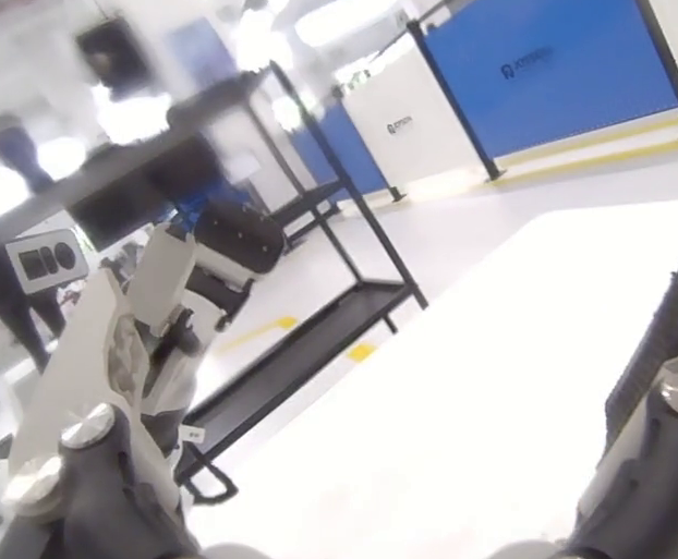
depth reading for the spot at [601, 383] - 0.37 meters
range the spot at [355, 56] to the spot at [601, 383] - 5.41 meters
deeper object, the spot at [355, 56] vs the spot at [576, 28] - The spot at [355, 56]
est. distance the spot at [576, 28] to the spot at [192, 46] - 1.86 meters
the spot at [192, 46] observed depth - 2.52 meters
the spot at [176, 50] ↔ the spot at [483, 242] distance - 1.75 meters
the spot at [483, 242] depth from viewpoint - 2.60 meters
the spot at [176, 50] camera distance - 2.49 meters
